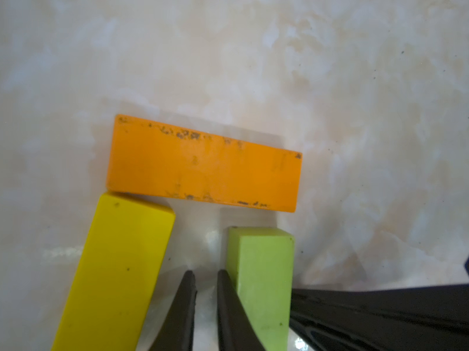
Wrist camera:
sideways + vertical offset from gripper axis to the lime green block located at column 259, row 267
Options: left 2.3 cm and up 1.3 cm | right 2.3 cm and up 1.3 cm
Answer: right 2.3 cm and up 1.3 cm
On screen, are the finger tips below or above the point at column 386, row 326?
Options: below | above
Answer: above
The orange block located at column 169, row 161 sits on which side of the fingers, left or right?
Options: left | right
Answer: left
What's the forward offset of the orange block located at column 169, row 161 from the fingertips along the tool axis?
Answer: 1.1 cm
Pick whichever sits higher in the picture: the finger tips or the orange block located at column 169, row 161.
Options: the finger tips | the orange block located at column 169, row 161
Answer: the orange block located at column 169, row 161
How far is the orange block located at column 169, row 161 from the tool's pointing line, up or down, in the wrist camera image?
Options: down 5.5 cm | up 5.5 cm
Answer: up 5.5 cm
